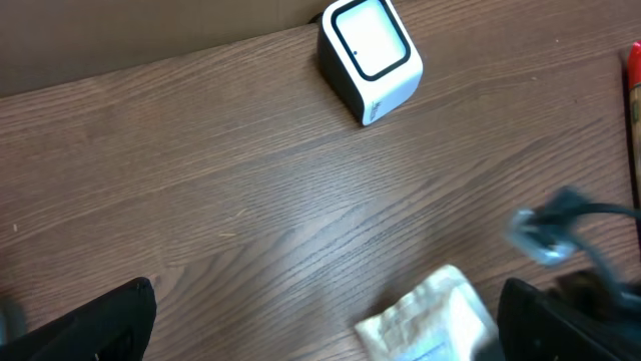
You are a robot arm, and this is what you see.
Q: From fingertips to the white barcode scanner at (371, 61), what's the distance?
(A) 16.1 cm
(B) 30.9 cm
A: (B)
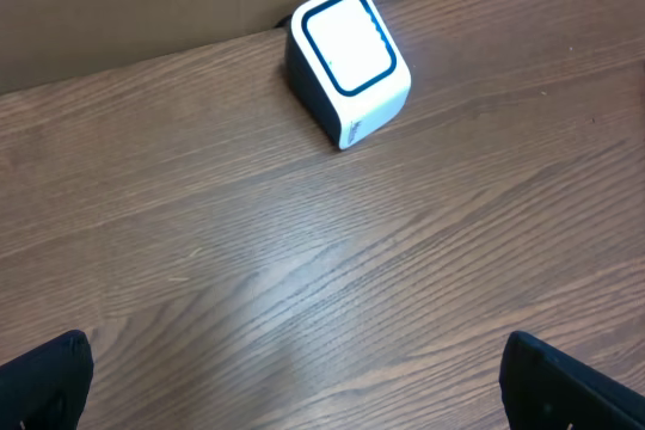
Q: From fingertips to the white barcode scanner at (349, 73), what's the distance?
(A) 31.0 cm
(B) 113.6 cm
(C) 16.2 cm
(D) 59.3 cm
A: (A)
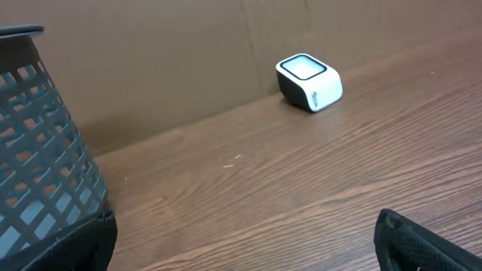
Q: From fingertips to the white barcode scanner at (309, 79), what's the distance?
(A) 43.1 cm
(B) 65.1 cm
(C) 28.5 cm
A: (A)
